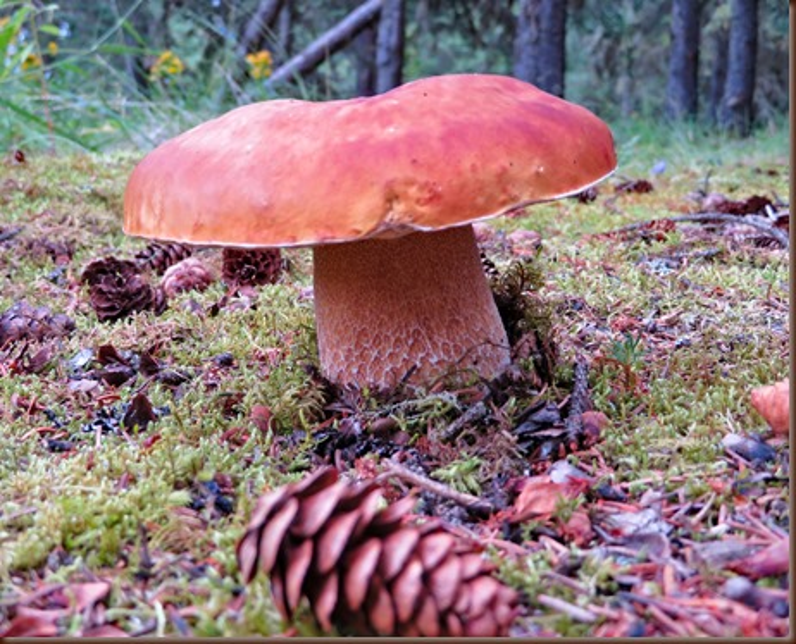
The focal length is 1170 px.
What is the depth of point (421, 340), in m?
0.361
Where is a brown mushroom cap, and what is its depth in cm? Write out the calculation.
Location: (366, 164)
Endpoints: (124, 195), (607, 133)
Apparent size = √((607 − 124)² + (195 − 133)²) = 487 px
Actual size ≈ 12.8 cm
Distance from the camera = focal length × actual size ÷ apparent size = 1170 × 12.8 ÷ 487 = 30.8 cm
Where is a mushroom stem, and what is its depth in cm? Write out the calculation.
Location: (407, 310)
Endpoints: (316, 303), (498, 317)
Apparent size = √((498 − 316)² + (317 − 303)²) = 183 px
Actual size ≈ 5.6 cm
Distance from the camera = focal length × actual size ÷ apparent size = 1170 × 5.6 ÷ 183 = 35.8 cm
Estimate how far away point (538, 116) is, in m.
0.320
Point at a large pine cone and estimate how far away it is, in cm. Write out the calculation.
Location: (369, 565)
Endpoints: (252, 524), (514, 613)
Apparent size = √((514 − 252)² + (613 − 524)²) = 277 px
Actual size ≈ 6.1 cm
Distance from the camera = focal length × actual size ÷ apparent size = 1170 × 6.1 ÷ 277 = 25.8 cm
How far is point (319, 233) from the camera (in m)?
0.299
